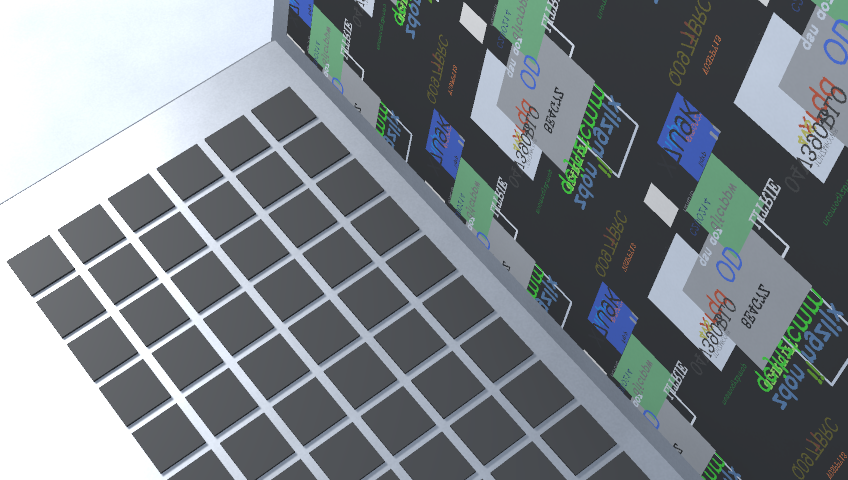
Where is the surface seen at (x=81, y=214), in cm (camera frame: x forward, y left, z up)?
(47.6, 11.2, 0.8)

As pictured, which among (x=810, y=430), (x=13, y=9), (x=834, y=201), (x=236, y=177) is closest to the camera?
(x=834, y=201)

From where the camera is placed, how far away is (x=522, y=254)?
1.446ft

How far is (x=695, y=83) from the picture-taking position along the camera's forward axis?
34.6cm

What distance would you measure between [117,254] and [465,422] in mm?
126

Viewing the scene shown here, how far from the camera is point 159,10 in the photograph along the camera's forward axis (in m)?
0.536

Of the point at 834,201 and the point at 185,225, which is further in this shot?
the point at 185,225

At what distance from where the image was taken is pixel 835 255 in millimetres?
333

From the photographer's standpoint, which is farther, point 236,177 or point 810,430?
point 236,177

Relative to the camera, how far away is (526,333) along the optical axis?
45.0 cm

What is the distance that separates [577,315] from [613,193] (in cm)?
5.3

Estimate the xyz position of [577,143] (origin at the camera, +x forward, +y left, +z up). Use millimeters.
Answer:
(394, -41, 26)

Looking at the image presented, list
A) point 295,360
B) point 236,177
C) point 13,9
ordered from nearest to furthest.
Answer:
point 295,360, point 236,177, point 13,9

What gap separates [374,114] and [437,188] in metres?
0.034

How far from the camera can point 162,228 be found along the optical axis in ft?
1.547

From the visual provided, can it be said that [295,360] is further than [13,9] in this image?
No

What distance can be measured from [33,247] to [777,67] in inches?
10.01

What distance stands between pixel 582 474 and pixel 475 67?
122mm

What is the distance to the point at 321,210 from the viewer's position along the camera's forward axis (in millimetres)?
474

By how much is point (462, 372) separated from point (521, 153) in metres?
0.071

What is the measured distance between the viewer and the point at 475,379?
441 mm

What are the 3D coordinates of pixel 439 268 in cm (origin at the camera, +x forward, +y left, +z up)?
(46.1, -0.5, -0.9)

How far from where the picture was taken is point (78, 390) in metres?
0.444
